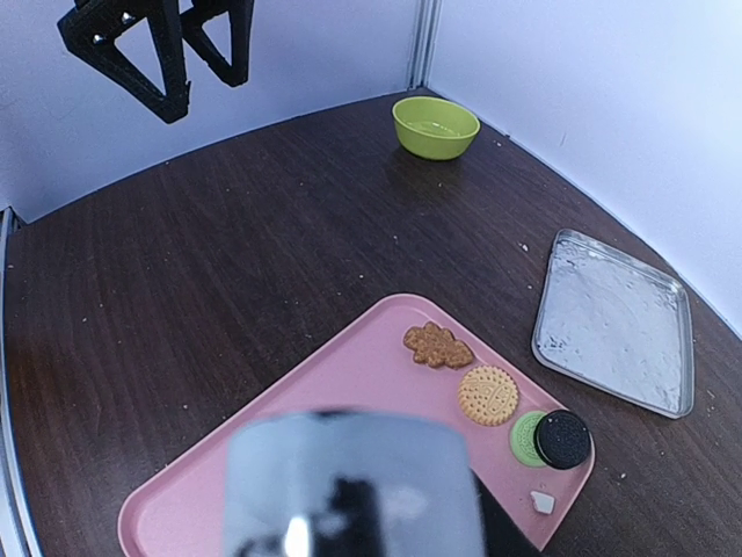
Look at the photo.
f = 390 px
What lateral offset separates the tray at (615,331) from the gripper's fingertips?
a: 235 millimeters to the right
b: 235 millimeters to the left
Answer:
a
Checking alignment with the black cookie: does the arm go left or right?
a: left
b: right
Answer:
b
The tray at (615,331): how far in front of the fingers, along the direction the hand points?
a: 228 millimeters
b: 137 millimeters
c: 382 millimeters
d: 638 millimeters
Answer:
a
